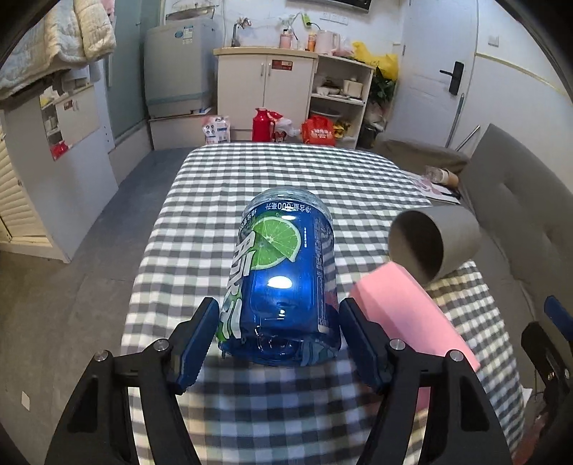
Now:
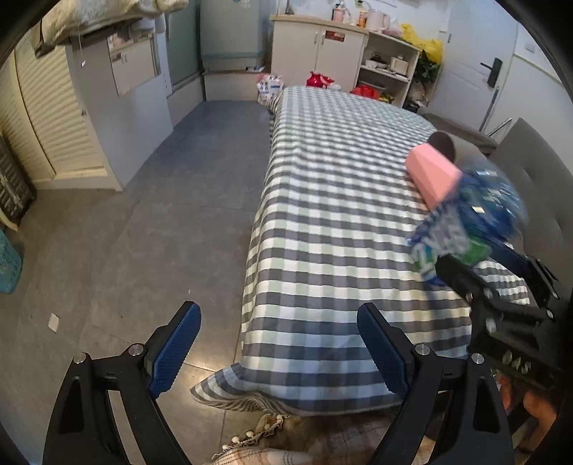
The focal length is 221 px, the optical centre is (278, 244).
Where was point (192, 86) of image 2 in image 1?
[137, 136]
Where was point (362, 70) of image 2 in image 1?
[313, 99]
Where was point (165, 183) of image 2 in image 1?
[109, 255]
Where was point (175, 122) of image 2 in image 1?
[120, 179]
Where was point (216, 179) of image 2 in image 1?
hidden
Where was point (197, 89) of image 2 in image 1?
[144, 139]
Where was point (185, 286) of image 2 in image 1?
hidden
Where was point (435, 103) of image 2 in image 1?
[394, 123]
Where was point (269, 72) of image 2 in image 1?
[215, 113]
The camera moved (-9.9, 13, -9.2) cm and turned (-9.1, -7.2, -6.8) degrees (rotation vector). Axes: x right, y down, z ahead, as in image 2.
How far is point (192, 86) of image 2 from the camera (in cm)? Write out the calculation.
Same point in image 1: (137, 136)
Lens distortion: too large to triangulate
Estimated depth ~ 129.5 cm
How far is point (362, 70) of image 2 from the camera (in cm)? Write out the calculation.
Same point in image 1: (313, 99)
Lens distortion: too large to triangulate
Estimated depth ~ 134.5 cm
